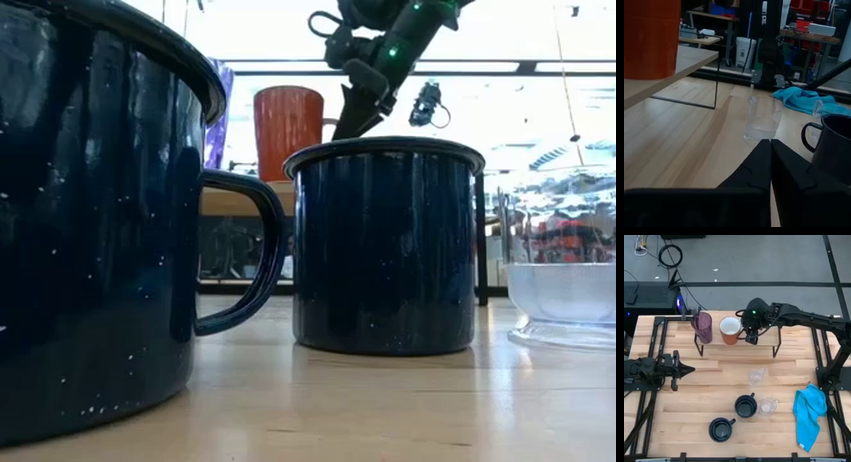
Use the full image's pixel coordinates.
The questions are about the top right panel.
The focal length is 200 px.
How far would the fingers have to move in a straight line to touch the navy mug at pixel (842,146) in millimeters?
Answer: 243 mm
